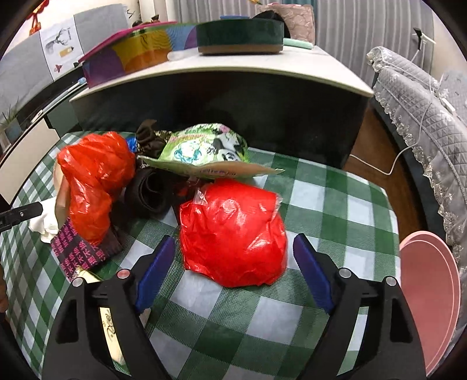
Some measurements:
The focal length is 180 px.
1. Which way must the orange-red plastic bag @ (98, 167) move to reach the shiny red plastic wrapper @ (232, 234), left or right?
Right.
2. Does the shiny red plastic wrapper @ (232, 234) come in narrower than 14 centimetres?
Yep.
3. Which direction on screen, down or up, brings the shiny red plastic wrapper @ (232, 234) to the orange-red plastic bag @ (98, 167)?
Up.
